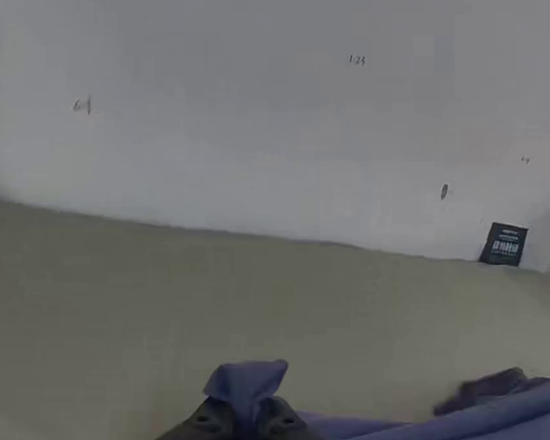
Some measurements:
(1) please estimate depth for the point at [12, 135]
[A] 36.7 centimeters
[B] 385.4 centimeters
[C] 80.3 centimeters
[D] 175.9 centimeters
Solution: [C] 80.3 centimeters
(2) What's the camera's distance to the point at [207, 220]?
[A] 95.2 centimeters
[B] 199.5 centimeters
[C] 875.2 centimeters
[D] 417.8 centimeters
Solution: [A] 95.2 centimeters
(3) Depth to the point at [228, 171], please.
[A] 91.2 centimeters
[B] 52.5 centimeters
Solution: [A] 91.2 centimeters
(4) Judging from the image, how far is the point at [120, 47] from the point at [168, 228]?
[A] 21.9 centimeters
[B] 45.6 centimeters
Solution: [B] 45.6 centimeters
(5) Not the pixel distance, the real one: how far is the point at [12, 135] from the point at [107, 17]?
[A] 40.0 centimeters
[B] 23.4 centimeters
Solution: [A] 40.0 centimeters
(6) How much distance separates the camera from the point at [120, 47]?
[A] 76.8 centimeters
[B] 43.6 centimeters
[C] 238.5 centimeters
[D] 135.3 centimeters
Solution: [A] 76.8 centimeters
